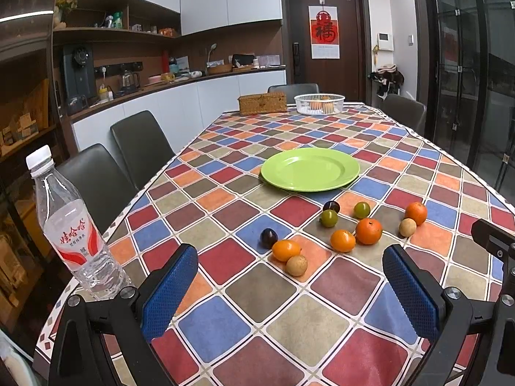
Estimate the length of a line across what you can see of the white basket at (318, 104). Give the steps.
Physical size ~ 23.7 cm
Edges: (295, 104), (343, 104)
Size in pixels = 343 - 295 = 48 px
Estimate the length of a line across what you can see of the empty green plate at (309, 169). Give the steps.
Physical size ~ 22.3 cm
Edges: (259, 172), (360, 167)
Size in pixels = sqrt((360 - 259)**2 + (172 - 167)**2) = 101 px
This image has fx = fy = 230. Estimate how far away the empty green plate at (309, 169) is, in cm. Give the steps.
Depth = focal length * physical size / size in pixels = 230 * 22.3 / 101 = 50.8 cm
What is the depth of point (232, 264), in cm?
29.3
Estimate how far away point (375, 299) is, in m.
0.23
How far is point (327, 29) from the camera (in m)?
2.16
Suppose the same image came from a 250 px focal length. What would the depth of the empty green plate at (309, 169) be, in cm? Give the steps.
Depth = focal length * physical size / size in pixels = 250 * 22.3 / 101 = 55.2 cm
